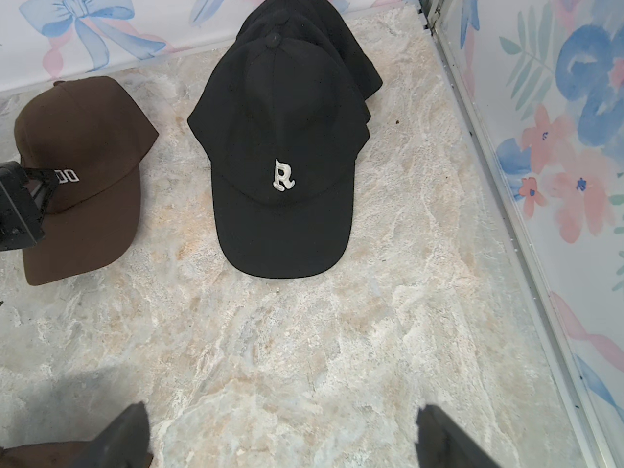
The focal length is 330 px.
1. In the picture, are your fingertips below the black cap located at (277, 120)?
yes
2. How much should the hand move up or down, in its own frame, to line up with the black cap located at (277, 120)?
up: 3.8 cm
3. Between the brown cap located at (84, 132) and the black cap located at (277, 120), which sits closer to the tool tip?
black cap
